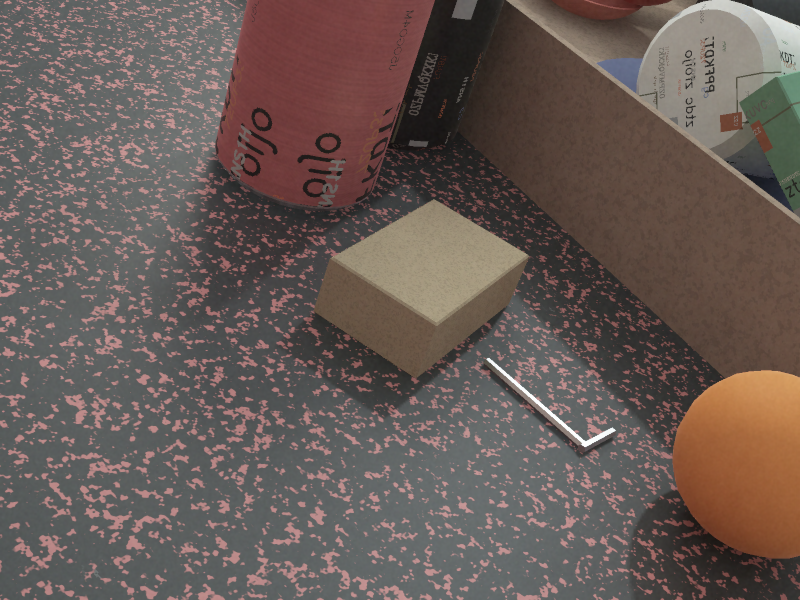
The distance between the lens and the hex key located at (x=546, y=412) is 40.9 cm.
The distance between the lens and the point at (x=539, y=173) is 54.3 cm.
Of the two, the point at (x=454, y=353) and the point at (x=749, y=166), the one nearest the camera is the point at (x=454, y=353).
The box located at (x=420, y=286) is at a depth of 40.8 cm.
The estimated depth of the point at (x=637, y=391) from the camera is 44.2 cm.
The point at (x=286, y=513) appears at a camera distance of 33.5 cm.
